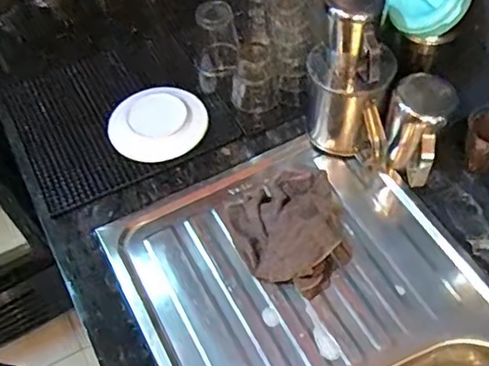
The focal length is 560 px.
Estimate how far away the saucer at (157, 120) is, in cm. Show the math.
Opposite edges: (107, 125), (209, 125)
True size ≈ 15.3 cm
Size in the image = 209 - 107 = 102 px
Distance = focal length * true size / size in the image = 560 * 15.3 / 102 = 84.0 cm
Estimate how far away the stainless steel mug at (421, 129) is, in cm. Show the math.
Opposite edges: (435, 75), (395, 171)
True size ≈ 13.9 cm
Size in the image = sqrt((435 - 395)^2 + (171 - 75)^2) = 104 px
Distance = focal length * true size / size in the image = 560 * 13.9 / 104 = 74.8 cm
